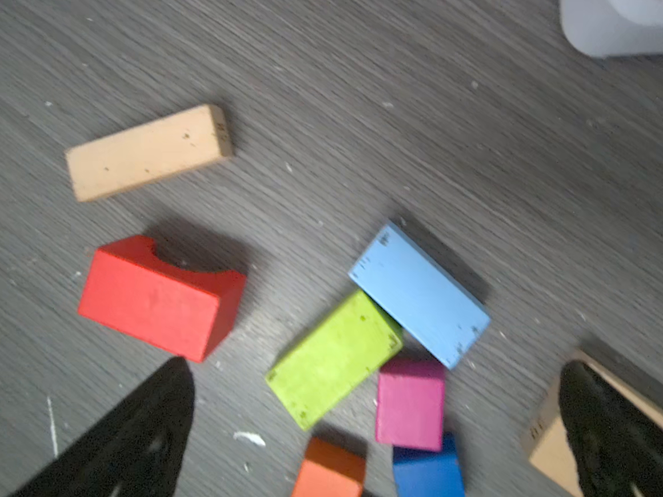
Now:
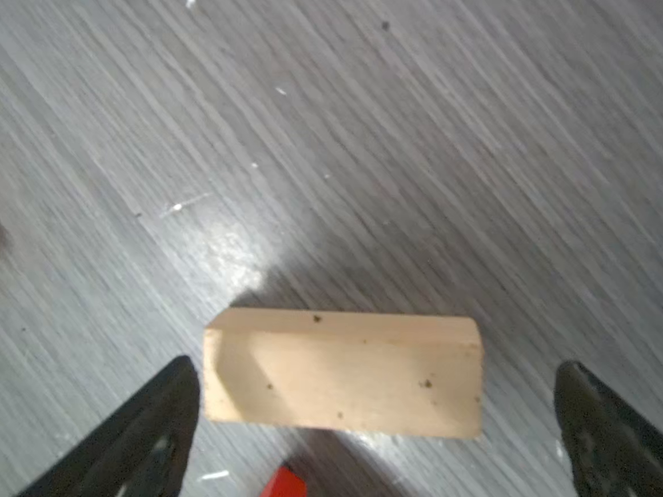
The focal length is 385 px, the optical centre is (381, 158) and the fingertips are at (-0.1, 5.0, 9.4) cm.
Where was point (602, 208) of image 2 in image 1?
[270, 24]
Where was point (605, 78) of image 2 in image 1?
out of view
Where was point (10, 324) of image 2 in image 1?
out of view
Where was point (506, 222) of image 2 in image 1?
[223, 48]
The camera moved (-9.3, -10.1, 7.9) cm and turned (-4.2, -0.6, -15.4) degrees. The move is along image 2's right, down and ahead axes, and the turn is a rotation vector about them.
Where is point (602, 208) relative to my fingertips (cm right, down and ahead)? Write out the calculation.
Match in image 1: (270, 24)
Lens distortion: small
Without the rotation = (270, 24) rotated by (4.2, 0.6, 15.4) degrees = (315, -33)
Disparity in x = 315 - 602 = -287 px
Pixels from centre = 315 - 381 = -66 px
Depth = (focal length · move right - pixels from centre · move ahead) / disparity = (385 · (-9.3) - (-66) · 7.9) / (-287) = (-3580.5 - (-521.4)) / (-287) = -3059.1 / (-287) = 10.7 cm
Right of the camera = (x - centre x) · depth / focal length = (602 - 381) · 10.7 / 385 = 6.1 cm
Down from the camera = (y - centre y) · depth / focal length = (208 - 158) · 10.7 / 385 = 1.4 cm
From the fingertips = (right, down, depth) - fingertips = (6.1, 1.4, 10.7) - (-0.1, 5.0, 9.4) = (6.2, -3.6, 1.3) cm
If I closed now, would that point be between the fingertips? no
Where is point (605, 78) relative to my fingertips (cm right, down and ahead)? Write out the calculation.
Match in image 1: out of view, so can't triangulate
Estimated depth ≈ 10.4 cm
Right of the camera ≈ 6.1 cm
Down from the camera ≈ -2.0 cm
From the fingertips = (right, down, depth) - fingertips = (6.1, -2.0, 10.4) - (-0.1, 5.0, 9.4) = (6.2, -7.0, 1.0) cm
If I closed now, would that point be between the fingertips? no
